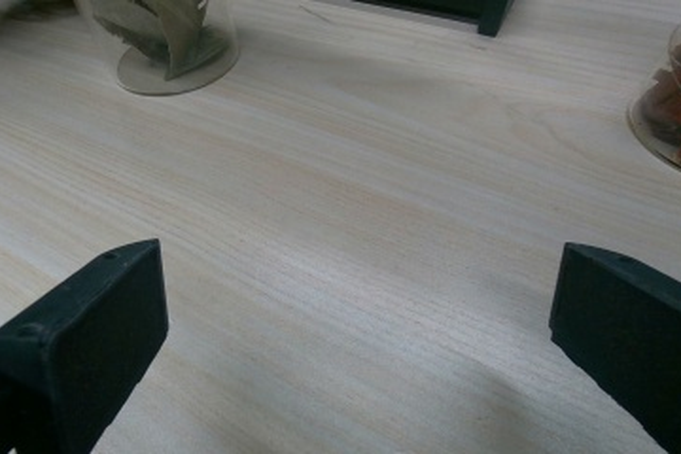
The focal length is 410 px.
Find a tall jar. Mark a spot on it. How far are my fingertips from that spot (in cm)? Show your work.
Where the fingertips would meet: pixel (353, 250), depth ~ 11.2 cm
Tall jar: pixel (167, 40), depth ~ 18.1 cm
Ahead = object depth - fingertip depth = 18.1 - 11.2 = 6.9 cm
Right of the fingertips ~ -7.7 cm
Down from the fingertips ~ -8.9 cm
Total distance = sqrt(ahead**2 + right**2 + down**2) = sqrt(6.9**2 + (-7.7)**2 + (-8.9)**2) = 13.6 cm
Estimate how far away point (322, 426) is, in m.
0.10
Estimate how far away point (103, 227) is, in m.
0.15
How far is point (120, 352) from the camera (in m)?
0.07
